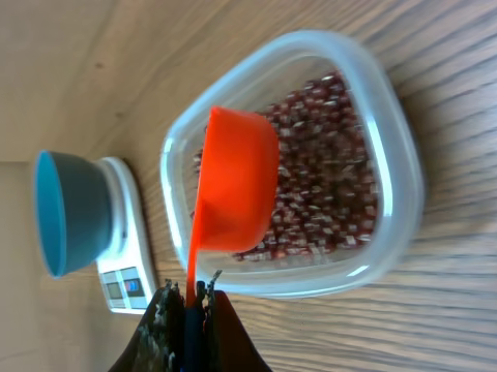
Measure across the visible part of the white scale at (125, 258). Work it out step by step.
Real size: about 21.0 cm
Edges: (104, 158), (133, 313)
Apparent size = sqrt((133 - 104)^2 + (313 - 158)^2) = 158 px
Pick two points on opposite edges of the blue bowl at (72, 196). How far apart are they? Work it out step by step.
Real size: about 13.9 cm
Edges: (69, 154), (77, 268)
Apparent size = sqrt((77 - 69)^2 + (268 - 154)^2) = 114 px
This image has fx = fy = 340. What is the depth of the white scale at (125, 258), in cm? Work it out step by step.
Depth = focal length * real size / apparent size = 340 * 21.0 / 158 = 45.2 cm
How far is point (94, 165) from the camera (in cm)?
43.4
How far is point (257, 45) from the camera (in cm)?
26.2
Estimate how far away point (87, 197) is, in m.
0.391
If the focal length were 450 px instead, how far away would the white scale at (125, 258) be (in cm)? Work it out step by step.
Depth = focal length * real size / apparent size = 450 * 21.0 / 158 = 59.8 cm
